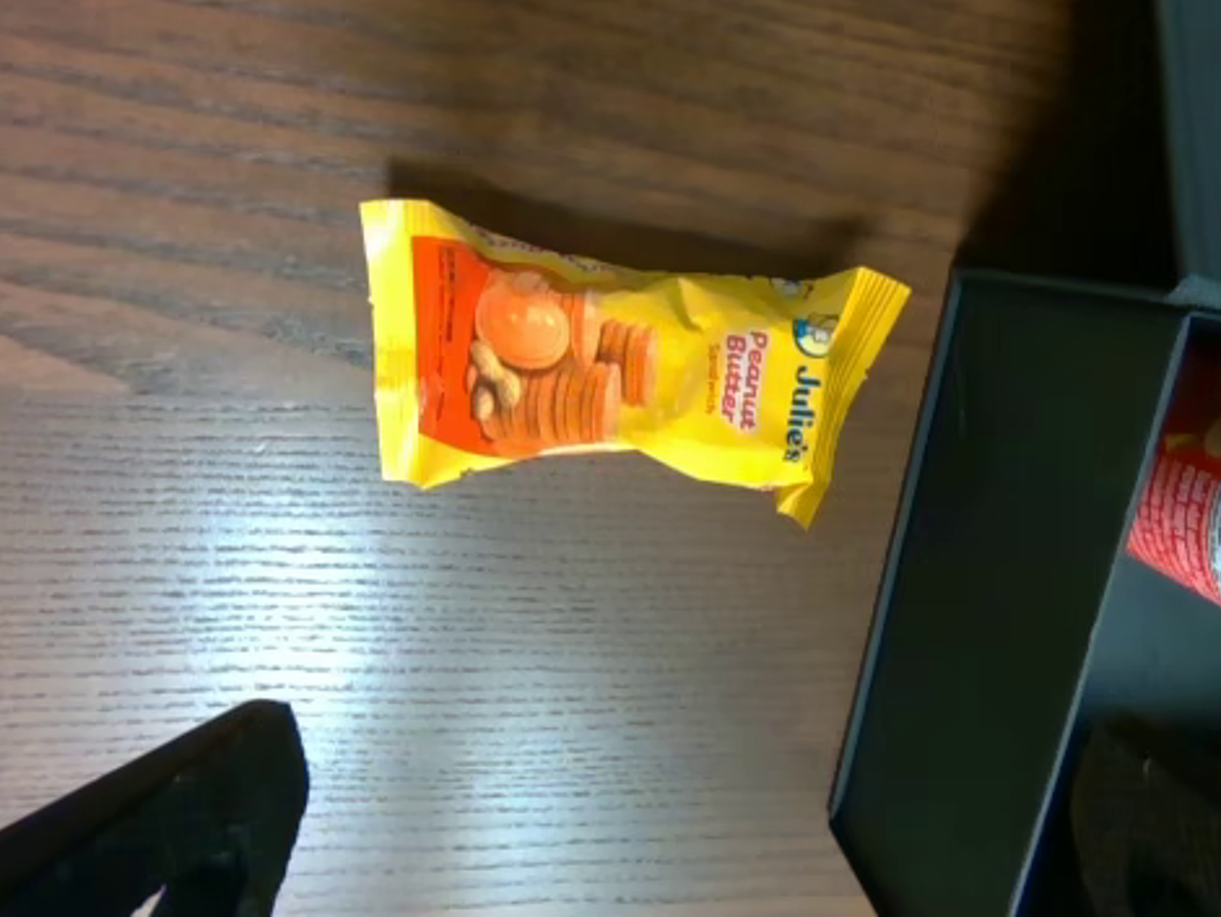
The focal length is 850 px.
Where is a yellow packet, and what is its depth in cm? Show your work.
Pixel: (554, 354)
Opposite edges: (376, 337), (849, 409)
Span in the image = √((849 − 376)² + (409 − 337)²) = 478 px
Real span ≈ 11.3 cm
Depth = focal length × real span / span in the image = 850 × 11.3 / 478 = 20.1 cm
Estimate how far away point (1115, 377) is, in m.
0.17
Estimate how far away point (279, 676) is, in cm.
22.2
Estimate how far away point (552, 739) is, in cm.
24.6
